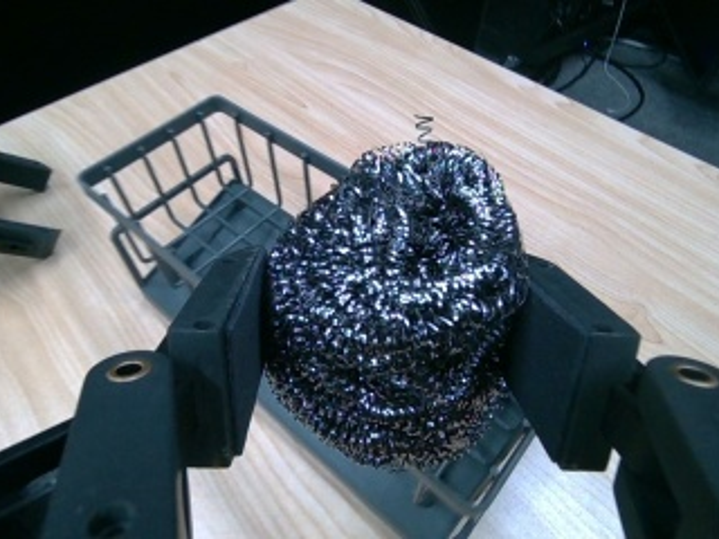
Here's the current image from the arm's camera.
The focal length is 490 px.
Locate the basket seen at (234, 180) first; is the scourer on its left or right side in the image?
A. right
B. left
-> A.
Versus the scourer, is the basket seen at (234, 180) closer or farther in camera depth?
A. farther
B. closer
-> A.
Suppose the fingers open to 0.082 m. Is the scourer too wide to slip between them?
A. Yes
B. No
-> B.
